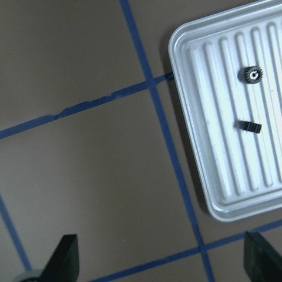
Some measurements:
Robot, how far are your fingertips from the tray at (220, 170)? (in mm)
Approximately 232 millimetres.
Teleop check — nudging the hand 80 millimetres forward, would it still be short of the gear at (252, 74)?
Yes.
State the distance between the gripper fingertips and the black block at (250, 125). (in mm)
Approximately 245 millimetres.
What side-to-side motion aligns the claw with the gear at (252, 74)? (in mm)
130 millimetres to the right.
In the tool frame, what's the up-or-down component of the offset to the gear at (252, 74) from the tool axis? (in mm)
120 millimetres up.
